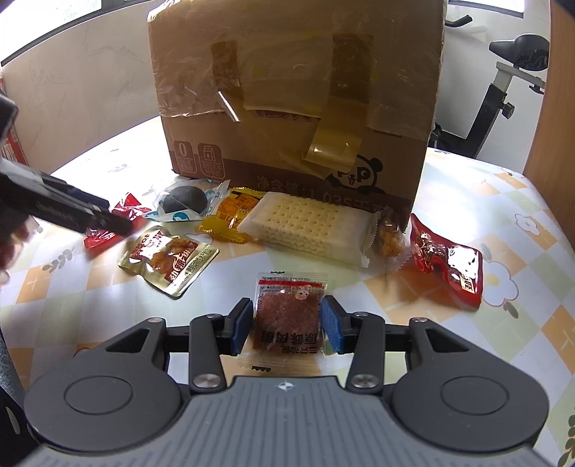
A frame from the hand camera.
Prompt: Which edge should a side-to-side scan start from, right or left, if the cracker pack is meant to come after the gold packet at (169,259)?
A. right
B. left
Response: B.

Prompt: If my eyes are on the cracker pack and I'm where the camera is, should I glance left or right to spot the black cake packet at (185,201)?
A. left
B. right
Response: A.

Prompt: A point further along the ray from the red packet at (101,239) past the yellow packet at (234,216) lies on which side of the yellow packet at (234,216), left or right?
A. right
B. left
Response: A.

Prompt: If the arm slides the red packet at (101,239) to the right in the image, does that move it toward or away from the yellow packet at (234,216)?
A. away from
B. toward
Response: B.

